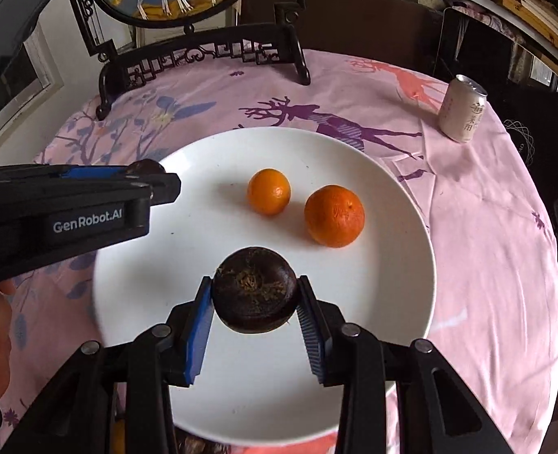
For this image, is the camera closer to the point at (x=201, y=395) or not, when compared with the point at (x=266, y=288)?
no
Need the closer of the point at (x=409, y=325) and the point at (x=328, y=329) to the camera. Answer in a sentence.
The point at (x=328, y=329) is closer.
Who is nearer to the camera, the point at (x=145, y=277) or the point at (x=389, y=108)? Answer in a sentence.
The point at (x=145, y=277) is in front.
How far does the point at (x=237, y=410) lie from the point of view of this shot? Tell me briefly.
Estimated at 12.3 cm.
How far do you reckon the point at (x=145, y=277) is from the point at (x=237, y=410)? Tell me briefly.
Roughly 12.0 cm.
